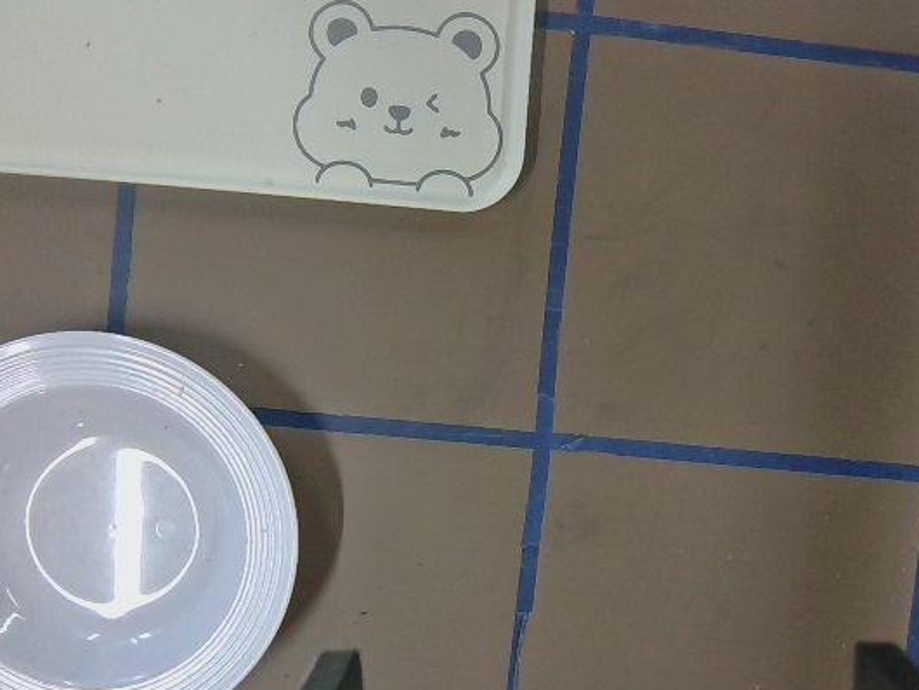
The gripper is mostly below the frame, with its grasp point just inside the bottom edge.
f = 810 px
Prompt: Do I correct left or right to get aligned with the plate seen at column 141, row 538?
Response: Left

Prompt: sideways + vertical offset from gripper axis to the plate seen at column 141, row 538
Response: Left by 24.1 centimeters; down by 6.8 centimeters

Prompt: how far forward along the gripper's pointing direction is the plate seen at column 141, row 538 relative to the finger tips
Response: Roughly 29.0 centimeters

